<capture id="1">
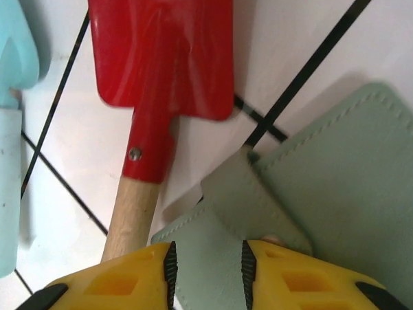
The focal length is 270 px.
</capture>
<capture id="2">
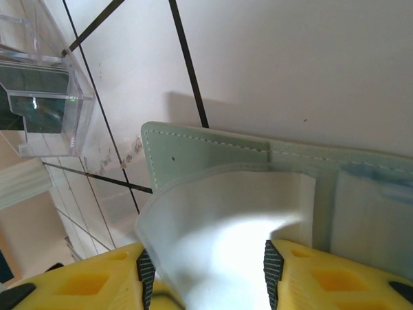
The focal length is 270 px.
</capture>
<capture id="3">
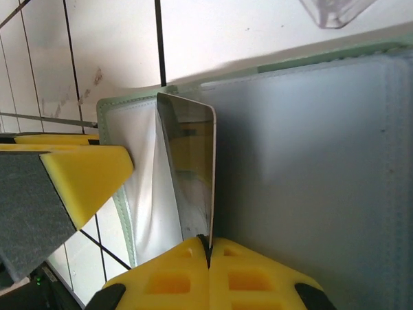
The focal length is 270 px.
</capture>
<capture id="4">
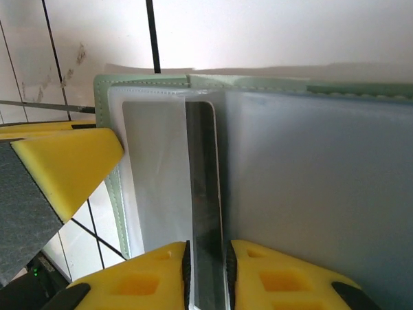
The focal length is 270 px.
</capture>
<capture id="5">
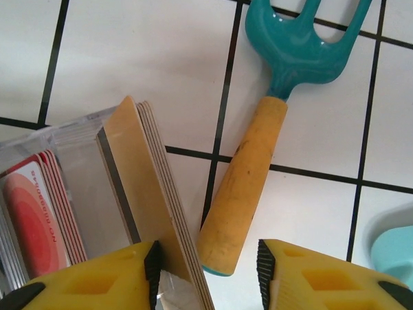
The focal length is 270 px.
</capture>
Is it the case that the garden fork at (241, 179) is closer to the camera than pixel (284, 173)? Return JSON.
{"estimate": true}
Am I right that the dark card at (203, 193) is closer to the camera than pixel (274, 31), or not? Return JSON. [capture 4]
{"estimate": false}
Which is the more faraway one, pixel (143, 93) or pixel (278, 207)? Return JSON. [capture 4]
{"estimate": "pixel (143, 93)"}
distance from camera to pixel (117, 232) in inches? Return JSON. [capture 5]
{"estimate_in": 6.1}
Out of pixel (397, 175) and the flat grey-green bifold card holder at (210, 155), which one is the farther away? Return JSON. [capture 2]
{"estimate": "flat grey-green bifold card holder at (210, 155)"}
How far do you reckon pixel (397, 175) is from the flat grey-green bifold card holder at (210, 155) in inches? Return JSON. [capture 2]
{"estimate_in": 2.3}
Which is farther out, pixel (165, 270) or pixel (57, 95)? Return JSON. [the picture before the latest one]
{"estimate": "pixel (57, 95)"}
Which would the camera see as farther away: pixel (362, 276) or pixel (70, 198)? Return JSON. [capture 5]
{"estimate": "pixel (70, 198)"}
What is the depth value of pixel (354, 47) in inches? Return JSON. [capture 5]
{"estimate_in": 7.2}
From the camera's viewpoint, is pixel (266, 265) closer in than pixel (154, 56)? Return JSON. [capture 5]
{"estimate": true}
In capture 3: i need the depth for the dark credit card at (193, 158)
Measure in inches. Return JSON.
{"estimate_in": 4.0}
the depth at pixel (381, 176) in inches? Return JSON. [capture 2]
{"estimate_in": 2.6}
